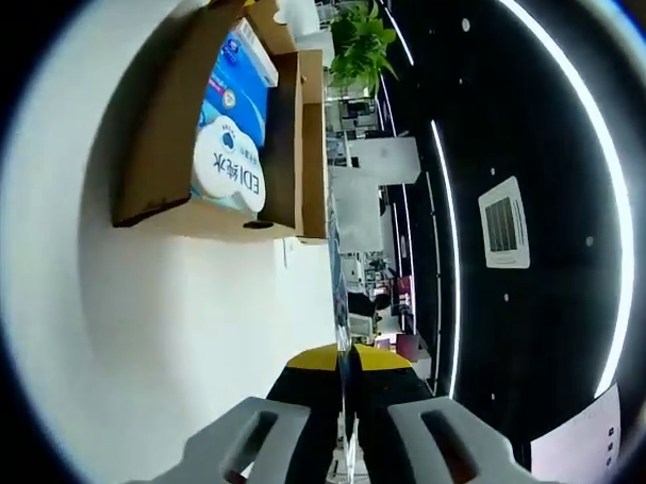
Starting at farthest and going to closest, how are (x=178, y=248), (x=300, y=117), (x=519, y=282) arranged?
(x=519, y=282) > (x=300, y=117) > (x=178, y=248)

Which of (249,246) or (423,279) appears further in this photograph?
(423,279)

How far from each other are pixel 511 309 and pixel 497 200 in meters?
1.31

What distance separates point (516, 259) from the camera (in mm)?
1691

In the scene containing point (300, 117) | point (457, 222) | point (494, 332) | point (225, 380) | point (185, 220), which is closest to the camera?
point (185, 220)

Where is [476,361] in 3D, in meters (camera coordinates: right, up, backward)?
(2.355, -1.869, -2.510)

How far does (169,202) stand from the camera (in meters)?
0.09

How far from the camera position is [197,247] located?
0.661ft

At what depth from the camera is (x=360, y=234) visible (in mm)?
1135

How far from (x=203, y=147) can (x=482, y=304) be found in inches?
136.86

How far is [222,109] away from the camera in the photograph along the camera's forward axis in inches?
6.07

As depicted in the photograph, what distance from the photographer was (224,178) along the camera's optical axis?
14.9 centimetres

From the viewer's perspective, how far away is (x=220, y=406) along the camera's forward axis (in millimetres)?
179

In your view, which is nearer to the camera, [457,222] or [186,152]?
[186,152]

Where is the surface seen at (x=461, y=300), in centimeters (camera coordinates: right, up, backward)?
(229.6, -98.1, -313.2)

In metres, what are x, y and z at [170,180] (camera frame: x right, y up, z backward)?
(-0.073, 0.030, -0.086)

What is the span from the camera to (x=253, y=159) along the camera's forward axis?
0.20 meters

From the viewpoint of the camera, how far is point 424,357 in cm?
455.6

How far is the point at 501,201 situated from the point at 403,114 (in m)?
3.62

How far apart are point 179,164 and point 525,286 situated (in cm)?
278.0

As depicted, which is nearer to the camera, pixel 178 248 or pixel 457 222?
pixel 178 248

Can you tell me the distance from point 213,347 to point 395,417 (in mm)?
211

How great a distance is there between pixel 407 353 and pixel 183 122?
147.93 inches
